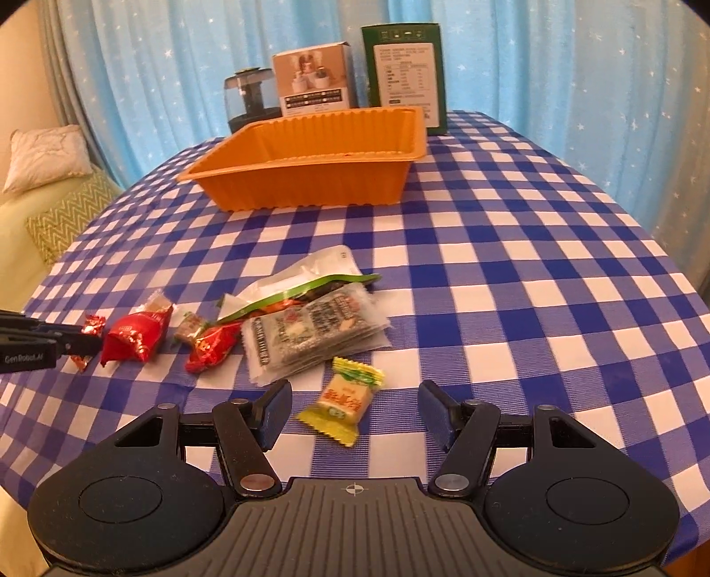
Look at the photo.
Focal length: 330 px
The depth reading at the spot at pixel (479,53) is fifty-seven centimetres.
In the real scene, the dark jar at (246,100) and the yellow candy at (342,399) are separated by sixty-eight centimetres, point to point.
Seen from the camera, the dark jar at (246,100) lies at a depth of fifty-eight centimetres.
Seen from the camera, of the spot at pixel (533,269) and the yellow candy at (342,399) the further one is the spot at pixel (533,269).
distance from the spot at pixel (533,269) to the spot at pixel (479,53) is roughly sixty-eight centimetres
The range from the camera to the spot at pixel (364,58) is forty-two centimetres.
